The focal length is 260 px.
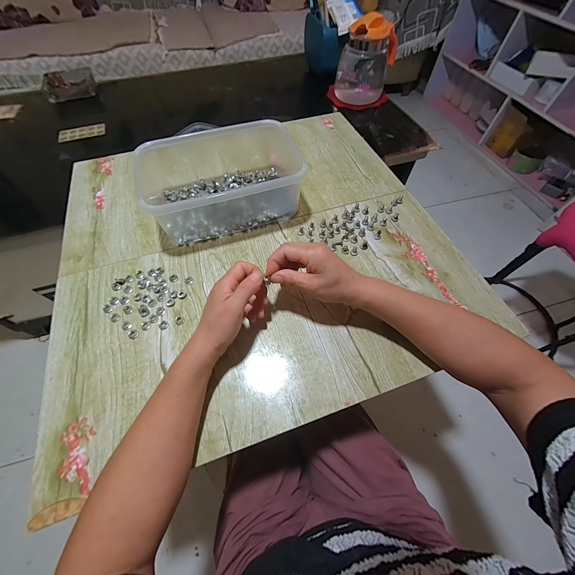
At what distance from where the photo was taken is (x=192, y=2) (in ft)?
4.790

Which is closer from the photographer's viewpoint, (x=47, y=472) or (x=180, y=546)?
(x=47, y=472)

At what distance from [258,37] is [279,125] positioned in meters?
1.233

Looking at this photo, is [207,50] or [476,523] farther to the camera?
[207,50]

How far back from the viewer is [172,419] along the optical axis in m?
0.247

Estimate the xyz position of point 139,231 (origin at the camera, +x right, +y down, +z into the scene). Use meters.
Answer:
(-0.248, -0.094, 0.429)

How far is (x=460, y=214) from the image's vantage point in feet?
4.460

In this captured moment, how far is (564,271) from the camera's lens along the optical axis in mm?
1035

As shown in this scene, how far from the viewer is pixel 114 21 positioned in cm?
129.5

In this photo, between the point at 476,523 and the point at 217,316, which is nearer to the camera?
the point at 217,316

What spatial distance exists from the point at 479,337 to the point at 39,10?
218.9 centimetres

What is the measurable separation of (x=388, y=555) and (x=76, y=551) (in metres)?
0.272

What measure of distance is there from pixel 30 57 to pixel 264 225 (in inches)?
59.16

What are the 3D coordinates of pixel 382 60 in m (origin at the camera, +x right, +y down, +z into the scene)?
(0.267, -0.638, 0.722)

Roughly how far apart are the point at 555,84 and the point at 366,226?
1.429 meters

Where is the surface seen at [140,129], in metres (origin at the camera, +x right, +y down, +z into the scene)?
(-1.062, -1.144, 1.855)

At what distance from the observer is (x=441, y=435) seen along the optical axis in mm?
750

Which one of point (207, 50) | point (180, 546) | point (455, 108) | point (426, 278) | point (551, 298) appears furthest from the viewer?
point (455, 108)

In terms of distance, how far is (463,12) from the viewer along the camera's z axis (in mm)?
1282

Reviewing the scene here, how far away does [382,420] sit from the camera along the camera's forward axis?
788 mm

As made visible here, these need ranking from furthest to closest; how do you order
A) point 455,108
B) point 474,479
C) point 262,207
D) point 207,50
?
point 455,108, point 207,50, point 474,479, point 262,207

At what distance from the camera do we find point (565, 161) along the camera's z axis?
4.094 ft

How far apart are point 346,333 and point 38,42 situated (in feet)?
6.089
